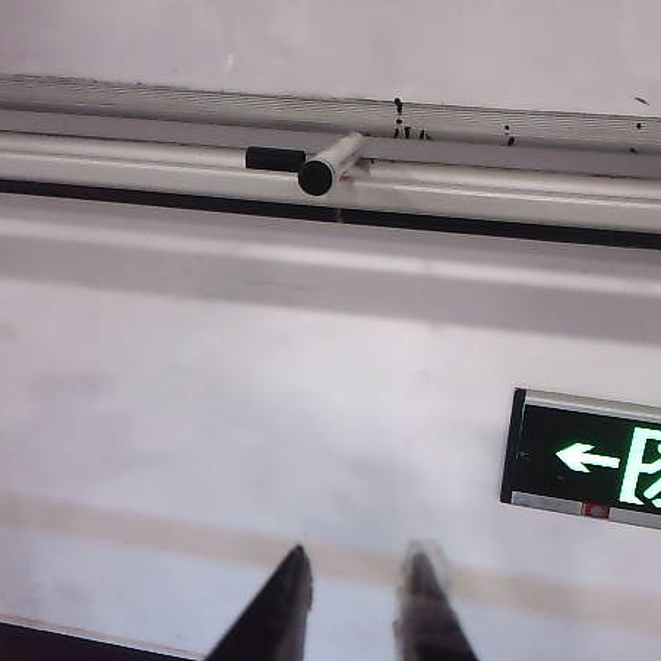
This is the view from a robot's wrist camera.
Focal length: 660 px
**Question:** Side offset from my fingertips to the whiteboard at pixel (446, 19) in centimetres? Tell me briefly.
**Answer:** Just about 2.1 cm to the right.

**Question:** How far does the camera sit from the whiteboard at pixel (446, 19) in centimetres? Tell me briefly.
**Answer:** Estimated at 36.0 cm.

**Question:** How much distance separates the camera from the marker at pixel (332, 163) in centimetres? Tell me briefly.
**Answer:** Around 28.6 cm.

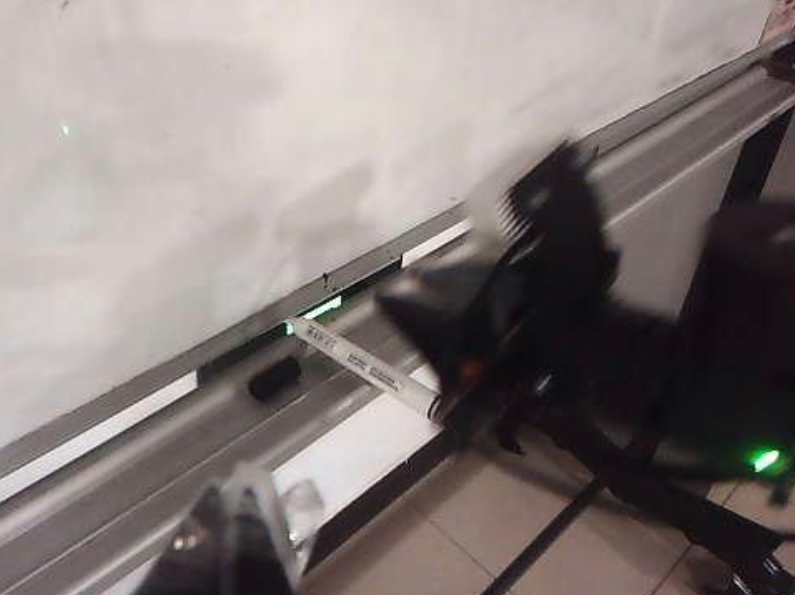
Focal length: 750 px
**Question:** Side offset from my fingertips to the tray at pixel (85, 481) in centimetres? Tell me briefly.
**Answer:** Just about 10.7 cm to the left.

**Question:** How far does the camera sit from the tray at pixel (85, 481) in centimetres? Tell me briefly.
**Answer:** Estimated at 40.9 cm.

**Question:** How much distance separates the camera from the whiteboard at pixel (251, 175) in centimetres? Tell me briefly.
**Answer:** Around 40.8 cm.

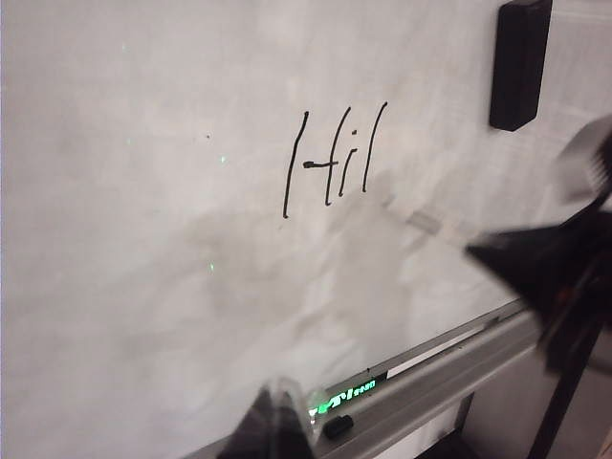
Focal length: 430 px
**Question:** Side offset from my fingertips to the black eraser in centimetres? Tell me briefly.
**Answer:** Just about 20.2 cm to the right.

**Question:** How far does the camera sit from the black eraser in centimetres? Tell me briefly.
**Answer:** Estimated at 41.5 cm.

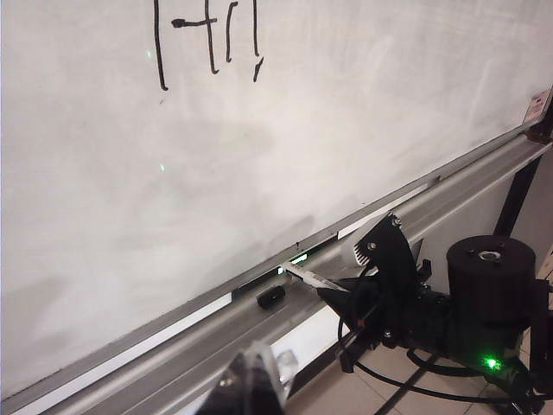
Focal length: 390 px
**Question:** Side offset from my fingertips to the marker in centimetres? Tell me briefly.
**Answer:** Just about 3.3 cm to the right.

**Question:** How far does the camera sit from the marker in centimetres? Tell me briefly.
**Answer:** Estimated at 47.4 cm.

